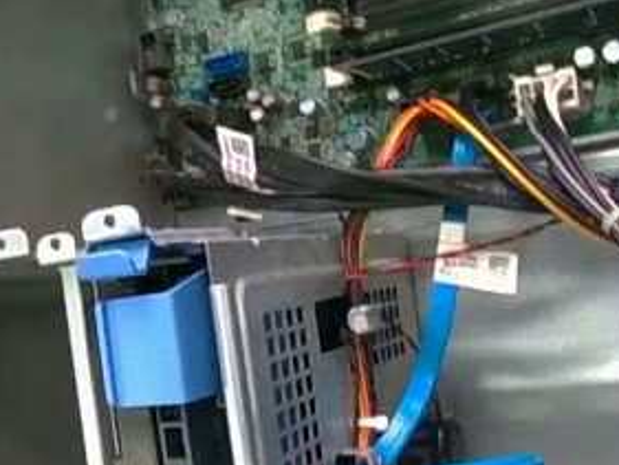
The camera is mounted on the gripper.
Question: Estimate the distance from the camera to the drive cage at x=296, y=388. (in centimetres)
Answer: 23.9

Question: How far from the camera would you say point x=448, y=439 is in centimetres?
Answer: 31.3

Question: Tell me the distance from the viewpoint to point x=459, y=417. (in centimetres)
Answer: 33.7

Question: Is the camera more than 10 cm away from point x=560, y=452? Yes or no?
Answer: Yes

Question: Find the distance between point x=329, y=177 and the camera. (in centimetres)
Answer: 26.6

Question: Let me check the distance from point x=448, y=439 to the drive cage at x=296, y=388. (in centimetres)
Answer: 9.6

